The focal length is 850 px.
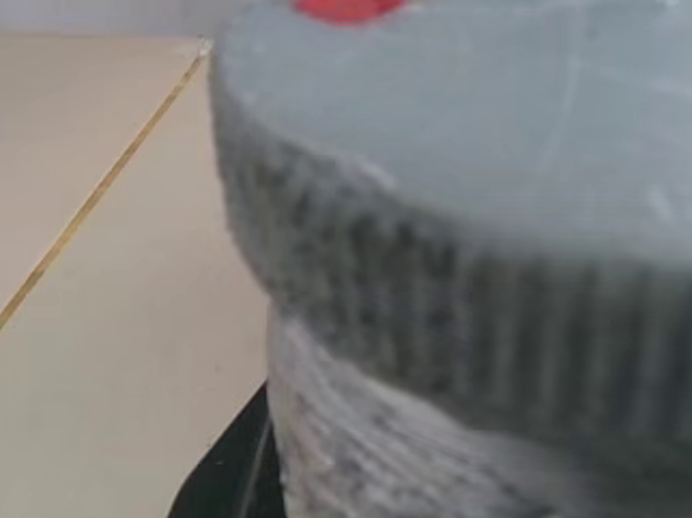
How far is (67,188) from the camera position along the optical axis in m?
0.467

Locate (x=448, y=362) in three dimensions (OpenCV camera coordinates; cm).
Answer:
(0.6, 0.6, 5.2)

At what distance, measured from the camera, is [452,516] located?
5.8 centimetres

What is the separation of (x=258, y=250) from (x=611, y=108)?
25 millimetres

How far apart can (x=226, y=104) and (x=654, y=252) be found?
3.0cm

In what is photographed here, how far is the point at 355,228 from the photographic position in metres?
0.051

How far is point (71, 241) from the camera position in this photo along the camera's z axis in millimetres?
423

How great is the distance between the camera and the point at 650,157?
5.0 cm

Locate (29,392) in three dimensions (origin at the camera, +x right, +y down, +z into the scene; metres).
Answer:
(-0.118, 0.050, 0.338)

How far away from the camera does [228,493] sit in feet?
0.230

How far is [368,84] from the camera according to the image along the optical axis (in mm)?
58

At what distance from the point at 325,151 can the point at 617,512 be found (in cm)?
3.0

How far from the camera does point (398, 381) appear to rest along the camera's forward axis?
0.055 metres

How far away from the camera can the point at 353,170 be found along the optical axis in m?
0.051

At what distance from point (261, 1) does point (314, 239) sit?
25 mm

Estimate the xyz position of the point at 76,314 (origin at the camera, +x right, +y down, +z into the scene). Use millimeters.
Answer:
(-111, 23, 375)

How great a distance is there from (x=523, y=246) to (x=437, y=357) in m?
0.010
